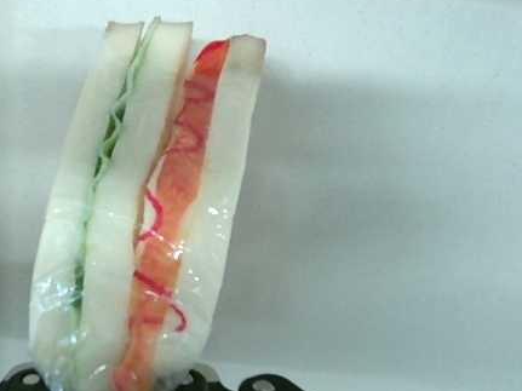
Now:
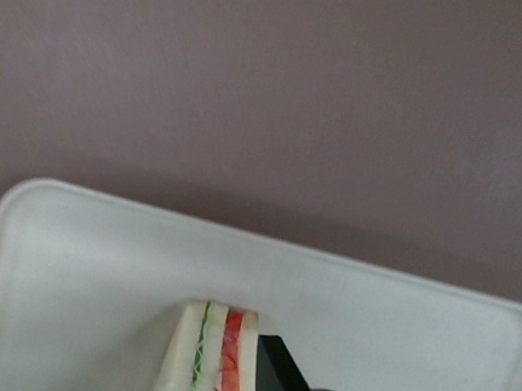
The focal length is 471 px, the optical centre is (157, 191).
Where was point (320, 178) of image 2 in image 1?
out of view
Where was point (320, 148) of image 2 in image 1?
out of view
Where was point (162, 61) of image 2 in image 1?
out of view
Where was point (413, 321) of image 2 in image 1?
out of view
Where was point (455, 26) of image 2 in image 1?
out of view
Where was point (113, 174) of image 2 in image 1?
out of view
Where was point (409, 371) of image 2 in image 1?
out of view
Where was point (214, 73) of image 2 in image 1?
out of view
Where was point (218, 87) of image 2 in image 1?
out of view
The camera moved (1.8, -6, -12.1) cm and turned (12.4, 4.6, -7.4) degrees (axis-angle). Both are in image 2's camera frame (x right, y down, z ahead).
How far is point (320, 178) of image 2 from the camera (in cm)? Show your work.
In image 1: out of view, so can't triangulate
Estimated depth ≈ 30.4 cm
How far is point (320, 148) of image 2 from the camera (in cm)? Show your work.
In image 1: out of view, so can't triangulate
Estimated depth ≈ 30.2 cm
